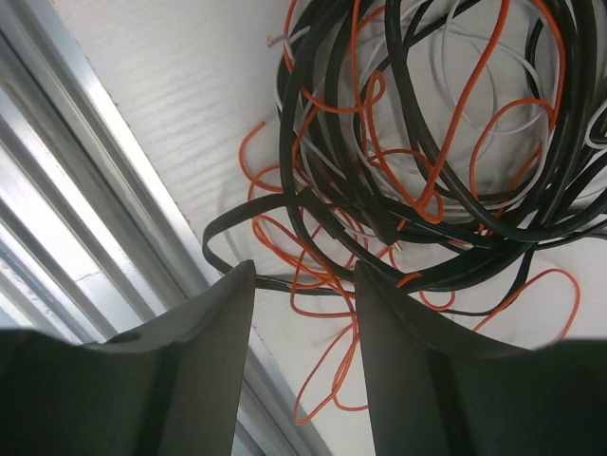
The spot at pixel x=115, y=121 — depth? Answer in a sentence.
That's 169 millimeters.
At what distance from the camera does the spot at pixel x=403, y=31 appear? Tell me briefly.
Close to 156 millimeters.
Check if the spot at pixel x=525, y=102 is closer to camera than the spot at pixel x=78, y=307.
Yep
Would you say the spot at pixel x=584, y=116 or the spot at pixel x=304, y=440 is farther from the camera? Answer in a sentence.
The spot at pixel x=304, y=440 is farther.
